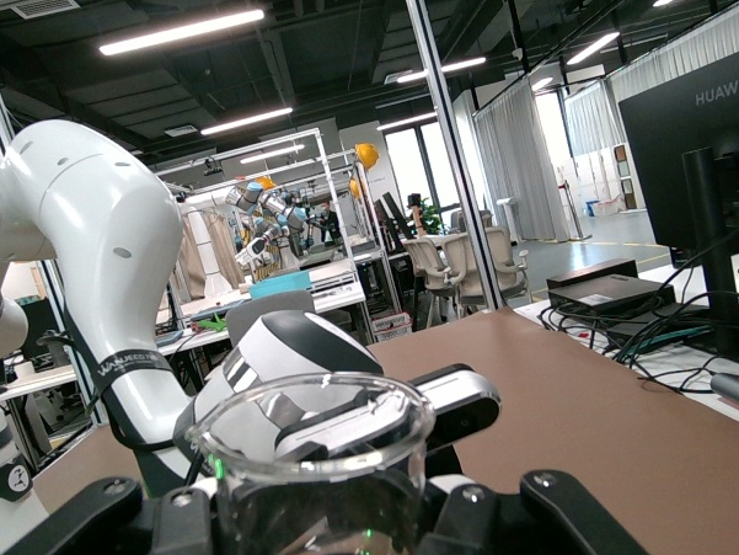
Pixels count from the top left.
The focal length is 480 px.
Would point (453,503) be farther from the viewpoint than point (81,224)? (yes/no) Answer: no
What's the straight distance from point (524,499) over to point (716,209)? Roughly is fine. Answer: approximately 0.82m
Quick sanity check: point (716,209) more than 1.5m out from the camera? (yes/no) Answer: no
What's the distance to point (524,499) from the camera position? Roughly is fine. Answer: approximately 0.10m
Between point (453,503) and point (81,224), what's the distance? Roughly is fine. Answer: approximately 0.41m
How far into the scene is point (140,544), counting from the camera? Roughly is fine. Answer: approximately 0.10m
